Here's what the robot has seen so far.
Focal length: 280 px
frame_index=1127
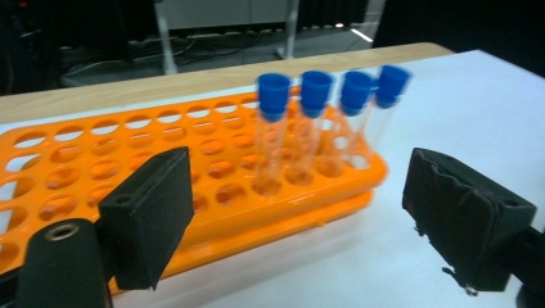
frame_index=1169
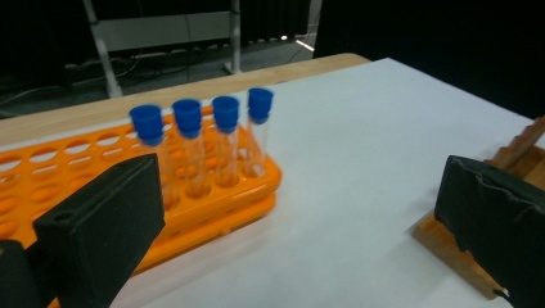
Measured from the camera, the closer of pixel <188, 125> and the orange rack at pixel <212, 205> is pixel <188, 125>.
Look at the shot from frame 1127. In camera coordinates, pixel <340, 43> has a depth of 2.175 meters.
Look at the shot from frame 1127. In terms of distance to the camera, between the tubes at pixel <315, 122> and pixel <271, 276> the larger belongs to pixel <271, 276>.
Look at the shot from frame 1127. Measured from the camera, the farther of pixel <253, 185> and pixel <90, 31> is pixel <90, 31>.
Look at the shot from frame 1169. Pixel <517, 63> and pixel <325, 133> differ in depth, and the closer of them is pixel <325, 133>.
